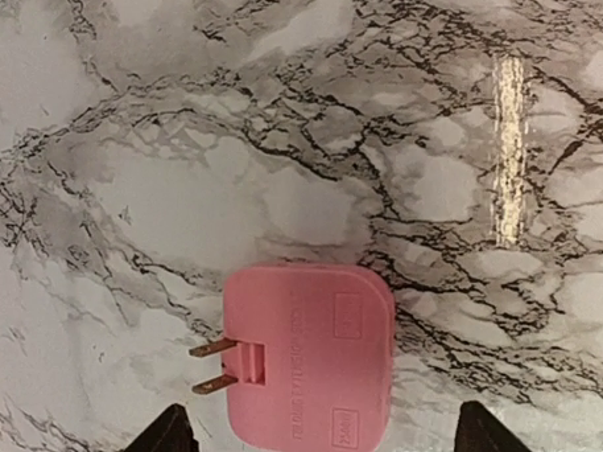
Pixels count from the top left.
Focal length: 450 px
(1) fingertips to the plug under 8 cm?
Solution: Yes.
